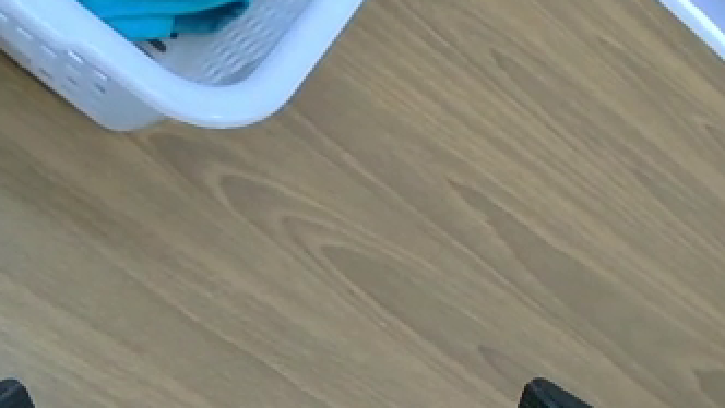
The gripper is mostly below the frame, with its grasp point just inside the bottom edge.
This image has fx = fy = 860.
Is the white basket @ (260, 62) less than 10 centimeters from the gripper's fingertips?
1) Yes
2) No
2)
